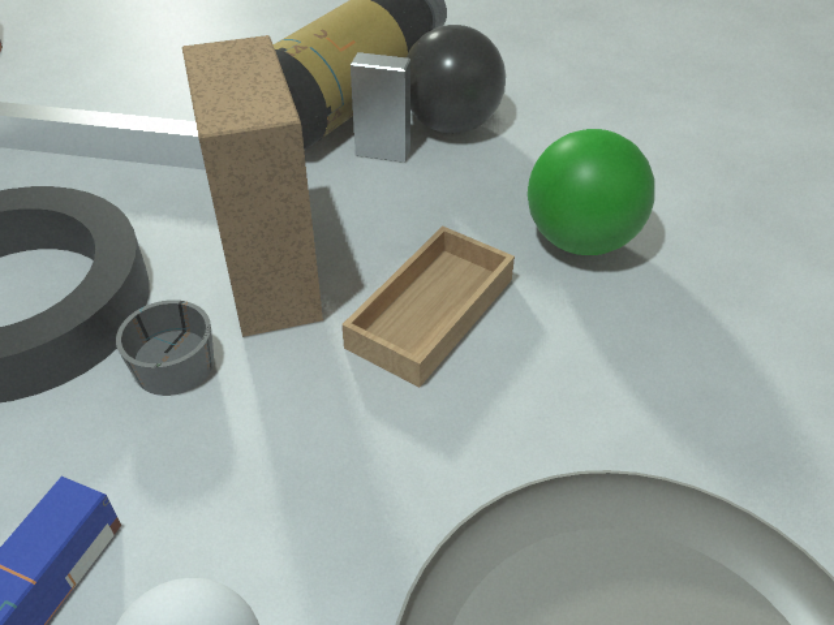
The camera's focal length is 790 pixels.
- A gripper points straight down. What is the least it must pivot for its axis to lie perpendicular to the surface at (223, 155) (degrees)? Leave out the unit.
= 90
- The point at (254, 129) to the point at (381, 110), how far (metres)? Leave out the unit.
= 0.147
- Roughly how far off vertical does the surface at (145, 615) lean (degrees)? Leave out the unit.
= 66
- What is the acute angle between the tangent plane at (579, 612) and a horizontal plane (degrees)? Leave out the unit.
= 0
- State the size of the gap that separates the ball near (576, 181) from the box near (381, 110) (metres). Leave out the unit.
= 0.078
